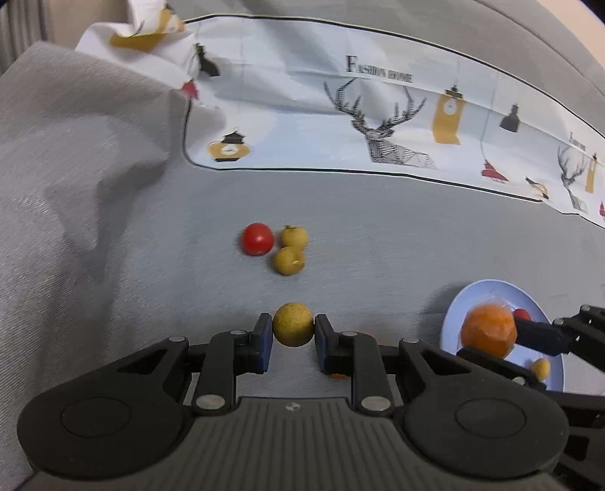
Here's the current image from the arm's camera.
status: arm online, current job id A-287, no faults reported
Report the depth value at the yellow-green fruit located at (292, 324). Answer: Approximately 0.142 m
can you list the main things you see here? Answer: small red and yellow-green fruits, an orange round item, a pale blue plate, grey cloth, a printed white strip, black grippers
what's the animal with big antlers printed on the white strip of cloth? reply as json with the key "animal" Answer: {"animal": "deer"}
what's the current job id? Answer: A-287
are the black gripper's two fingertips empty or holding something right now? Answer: holding something small and round
